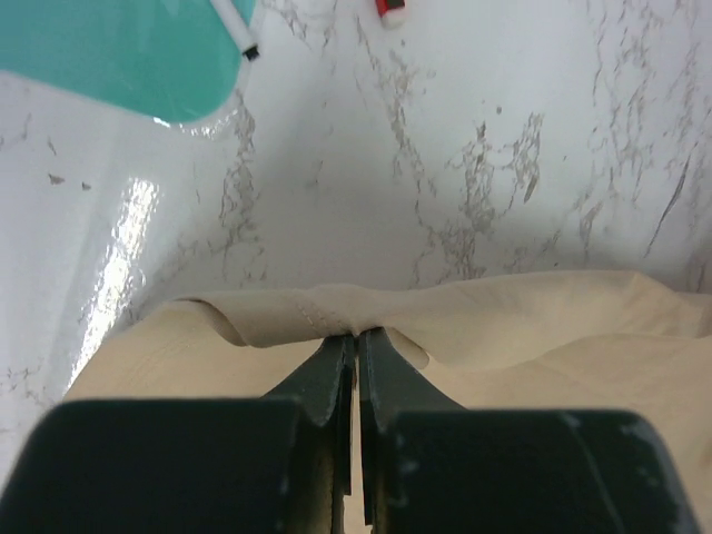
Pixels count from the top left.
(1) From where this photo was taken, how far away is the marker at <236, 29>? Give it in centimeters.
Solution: About 22.6 cm
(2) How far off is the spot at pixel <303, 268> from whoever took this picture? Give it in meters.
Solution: About 0.275 m
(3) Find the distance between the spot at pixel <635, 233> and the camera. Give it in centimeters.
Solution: About 35.5 cm
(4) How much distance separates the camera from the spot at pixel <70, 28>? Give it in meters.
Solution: About 0.213 m
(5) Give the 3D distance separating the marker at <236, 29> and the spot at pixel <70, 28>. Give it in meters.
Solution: About 0.080 m
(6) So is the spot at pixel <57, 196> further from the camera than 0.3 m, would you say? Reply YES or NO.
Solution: NO
